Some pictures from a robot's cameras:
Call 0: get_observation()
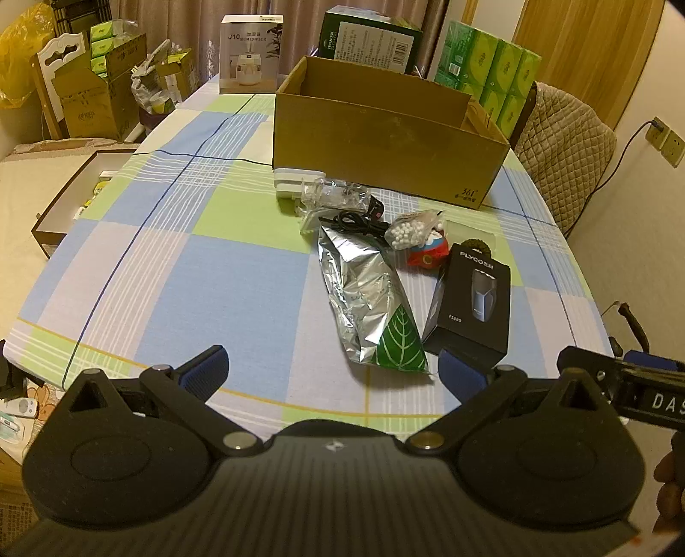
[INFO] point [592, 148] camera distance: 0.716 m.
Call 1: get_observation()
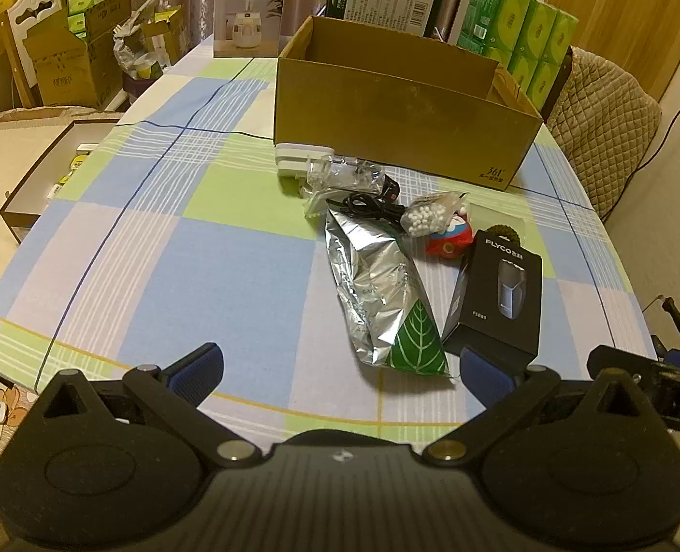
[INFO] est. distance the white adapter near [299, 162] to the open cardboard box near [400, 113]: 0.138 m.
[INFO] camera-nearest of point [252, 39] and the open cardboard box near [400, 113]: The open cardboard box near [400, 113].
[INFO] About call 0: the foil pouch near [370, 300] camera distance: 0.286 m.
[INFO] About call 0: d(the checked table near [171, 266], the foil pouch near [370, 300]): 0.218 m.
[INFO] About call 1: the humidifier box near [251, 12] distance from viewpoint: 0.530 m.
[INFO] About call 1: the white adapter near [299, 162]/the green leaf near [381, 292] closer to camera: The green leaf.
